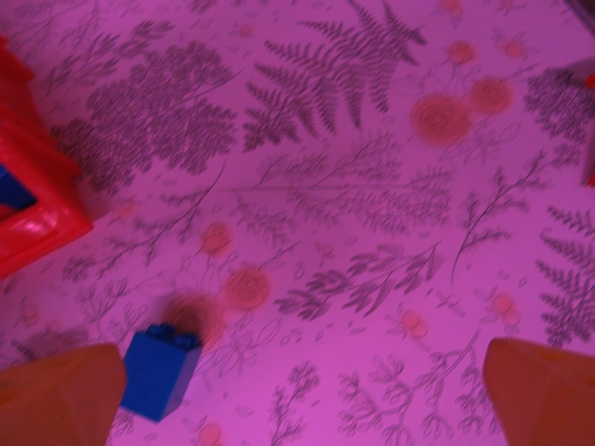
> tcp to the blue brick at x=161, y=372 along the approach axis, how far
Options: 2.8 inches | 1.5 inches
2.8 inches
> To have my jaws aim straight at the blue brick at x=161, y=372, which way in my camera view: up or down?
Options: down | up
down
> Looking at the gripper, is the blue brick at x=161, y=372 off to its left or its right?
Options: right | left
left
